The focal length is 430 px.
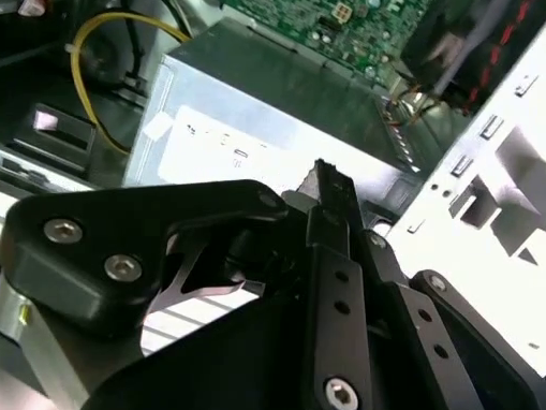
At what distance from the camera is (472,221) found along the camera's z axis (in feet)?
1.19

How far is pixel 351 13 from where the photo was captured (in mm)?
307

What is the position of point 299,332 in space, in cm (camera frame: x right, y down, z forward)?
(0.5, 2.4, 7.8)

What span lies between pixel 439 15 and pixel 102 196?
0.735 feet

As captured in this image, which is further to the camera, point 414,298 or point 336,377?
point 414,298

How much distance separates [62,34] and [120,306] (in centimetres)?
33.7

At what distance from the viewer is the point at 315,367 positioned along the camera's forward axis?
67mm

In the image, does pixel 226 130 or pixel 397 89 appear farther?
pixel 397 89

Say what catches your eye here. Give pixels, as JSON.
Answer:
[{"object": "yellow cable", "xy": [77, 63]}]

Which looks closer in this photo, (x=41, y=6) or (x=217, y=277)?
(x=217, y=277)

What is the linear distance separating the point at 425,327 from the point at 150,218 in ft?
0.21

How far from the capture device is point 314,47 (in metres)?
0.33

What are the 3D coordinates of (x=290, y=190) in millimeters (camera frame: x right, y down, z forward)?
(6, -5, 143)

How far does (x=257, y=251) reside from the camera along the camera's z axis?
11.4 centimetres

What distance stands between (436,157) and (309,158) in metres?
0.08

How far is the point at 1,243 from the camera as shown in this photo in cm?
7.7

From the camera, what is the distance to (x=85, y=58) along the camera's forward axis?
1.169ft

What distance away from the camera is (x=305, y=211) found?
13.1 centimetres
